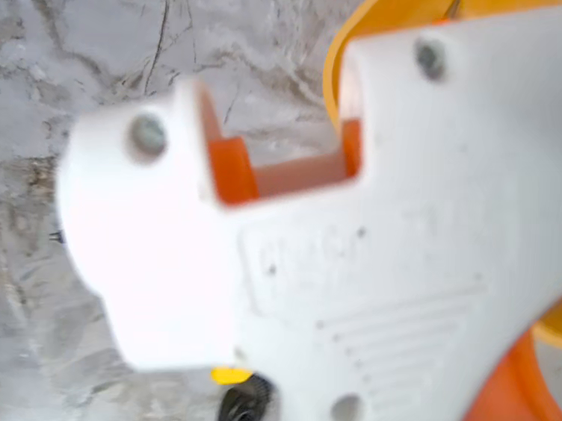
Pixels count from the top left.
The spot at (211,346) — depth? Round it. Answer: 6cm.
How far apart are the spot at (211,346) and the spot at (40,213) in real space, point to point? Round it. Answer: 34cm.
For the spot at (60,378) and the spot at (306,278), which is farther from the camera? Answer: The spot at (60,378).
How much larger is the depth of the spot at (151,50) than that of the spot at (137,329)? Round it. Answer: 32cm.
